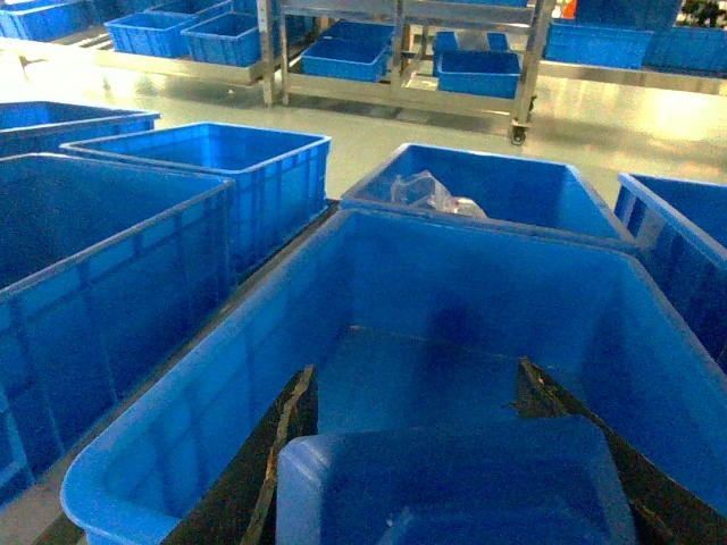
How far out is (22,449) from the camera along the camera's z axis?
344 mm

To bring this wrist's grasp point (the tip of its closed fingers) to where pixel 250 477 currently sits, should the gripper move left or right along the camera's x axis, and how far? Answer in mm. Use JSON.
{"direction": "left", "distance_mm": 26}

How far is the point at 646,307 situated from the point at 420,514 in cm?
41.1

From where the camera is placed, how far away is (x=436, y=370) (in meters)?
0.53

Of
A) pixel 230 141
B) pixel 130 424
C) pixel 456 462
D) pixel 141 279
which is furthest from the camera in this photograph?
pixel 230 141

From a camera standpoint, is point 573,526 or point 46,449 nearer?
point 573,526

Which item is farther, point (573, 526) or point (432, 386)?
point (432, 386)

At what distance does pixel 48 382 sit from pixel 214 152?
31.63 inches

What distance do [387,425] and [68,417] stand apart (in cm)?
28.1

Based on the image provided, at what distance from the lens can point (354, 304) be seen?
0.58m

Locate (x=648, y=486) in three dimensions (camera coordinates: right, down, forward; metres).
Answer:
(0.038, 0.028, 0.063)

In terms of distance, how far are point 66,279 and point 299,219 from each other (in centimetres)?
55.9

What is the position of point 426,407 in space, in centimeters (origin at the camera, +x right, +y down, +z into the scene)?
(5.5, 12.9, 48.2)

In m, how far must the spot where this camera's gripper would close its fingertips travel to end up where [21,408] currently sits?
0.37

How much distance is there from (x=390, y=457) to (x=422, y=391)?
1.490 feet

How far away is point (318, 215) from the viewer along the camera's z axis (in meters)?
0.98

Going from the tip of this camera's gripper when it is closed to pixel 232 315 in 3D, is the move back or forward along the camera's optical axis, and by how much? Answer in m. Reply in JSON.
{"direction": "forward", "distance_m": 0.209}

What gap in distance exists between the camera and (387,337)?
57.9 centimetres

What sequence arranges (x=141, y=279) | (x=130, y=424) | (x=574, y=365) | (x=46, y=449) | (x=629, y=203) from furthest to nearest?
(x=629, y=203) → (x=574, y=365) → (x=141, y=279) → (x=46, y=449) → (x=130, y=424)

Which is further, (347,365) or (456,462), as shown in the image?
(347,365)

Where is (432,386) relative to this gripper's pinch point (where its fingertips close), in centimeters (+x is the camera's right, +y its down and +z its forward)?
(5.6, 9.1, 40.8)

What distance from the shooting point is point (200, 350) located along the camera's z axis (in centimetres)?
27.2

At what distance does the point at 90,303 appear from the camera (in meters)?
0.39

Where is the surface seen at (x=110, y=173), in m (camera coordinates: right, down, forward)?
(-0.368, -0.156, 0.639)

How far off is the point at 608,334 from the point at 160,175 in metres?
0.59

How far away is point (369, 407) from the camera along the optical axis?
47.6cm

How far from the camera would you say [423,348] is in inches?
22.24
